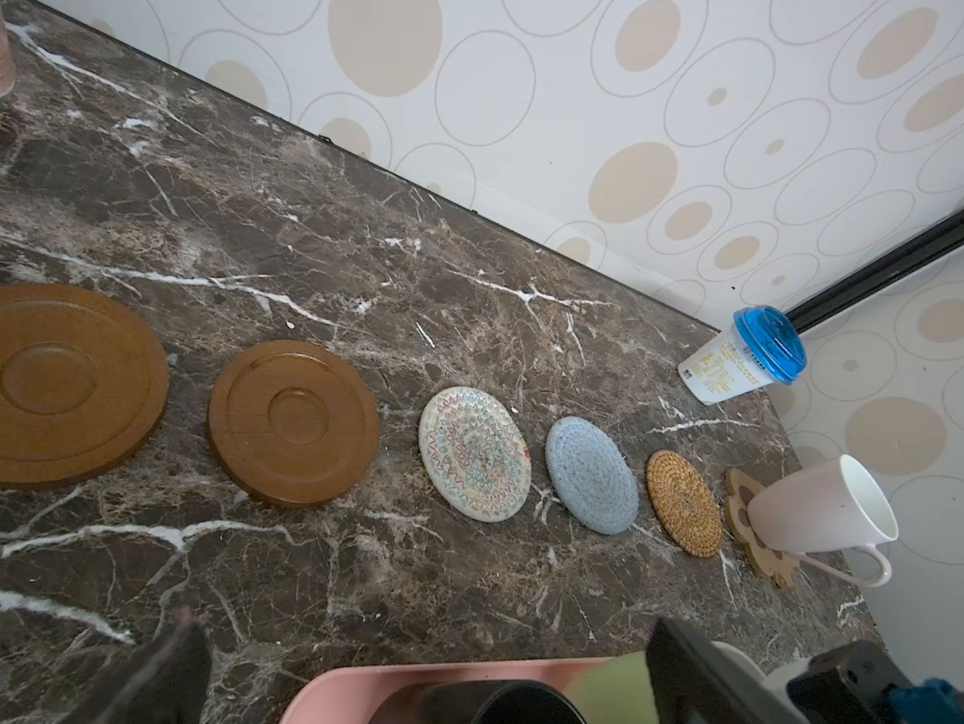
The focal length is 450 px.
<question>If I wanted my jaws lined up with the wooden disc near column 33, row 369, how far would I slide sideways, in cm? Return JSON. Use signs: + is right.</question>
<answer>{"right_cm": -20.5}</answer>
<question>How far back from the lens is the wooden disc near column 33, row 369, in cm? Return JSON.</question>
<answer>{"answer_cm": 23.1}</answer>
